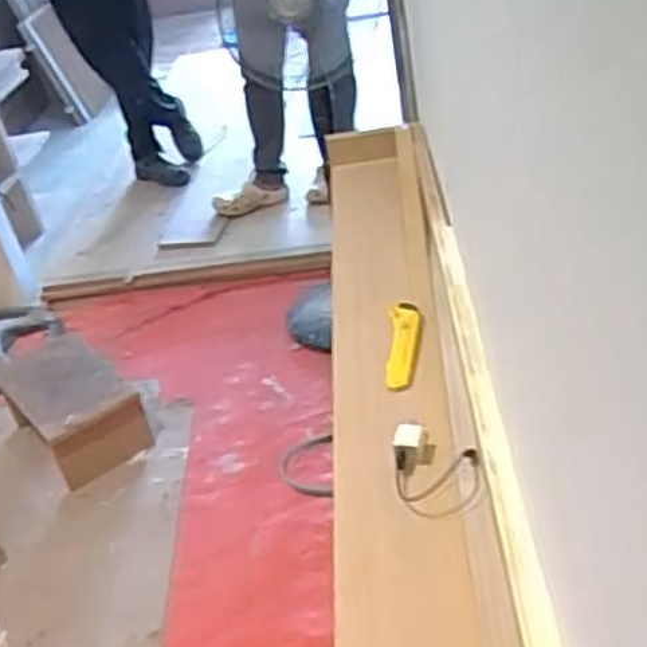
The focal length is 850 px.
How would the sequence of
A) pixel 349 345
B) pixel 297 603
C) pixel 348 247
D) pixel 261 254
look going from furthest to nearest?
pixel 261 254, pixel 297 603, pixel 348 247, pixel 349 345

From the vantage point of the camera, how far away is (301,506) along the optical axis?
195.8 cm

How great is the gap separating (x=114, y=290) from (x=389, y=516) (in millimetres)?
2184

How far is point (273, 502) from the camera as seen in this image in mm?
1996

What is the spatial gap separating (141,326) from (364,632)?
2.15 metres

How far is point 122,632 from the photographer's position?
1754mm

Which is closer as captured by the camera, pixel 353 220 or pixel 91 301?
pixel 353 220

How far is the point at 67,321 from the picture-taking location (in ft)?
9.00

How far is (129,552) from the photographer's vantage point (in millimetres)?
1921

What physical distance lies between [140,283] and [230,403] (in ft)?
2.21

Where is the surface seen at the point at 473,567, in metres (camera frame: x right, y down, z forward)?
(0.125, 0.201, 0.706)

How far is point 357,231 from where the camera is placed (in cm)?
140.2

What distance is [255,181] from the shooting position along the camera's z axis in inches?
114.89

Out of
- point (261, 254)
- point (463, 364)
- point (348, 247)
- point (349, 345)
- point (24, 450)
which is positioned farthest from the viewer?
point (261, 254)

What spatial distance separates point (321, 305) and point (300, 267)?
24.1 centimetres

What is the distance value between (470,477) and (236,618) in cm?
111.8

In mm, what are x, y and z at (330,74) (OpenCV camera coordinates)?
(18, -586, 1974)

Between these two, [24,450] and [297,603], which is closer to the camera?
[297,603]

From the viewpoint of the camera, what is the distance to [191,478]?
2109mm

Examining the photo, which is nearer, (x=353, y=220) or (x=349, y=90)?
(x=353, y=220)

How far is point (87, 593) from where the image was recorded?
1.84 m

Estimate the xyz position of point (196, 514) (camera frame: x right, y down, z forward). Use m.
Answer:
(-0.297, 0.448, 2.030)

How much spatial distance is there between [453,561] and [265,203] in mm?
2313
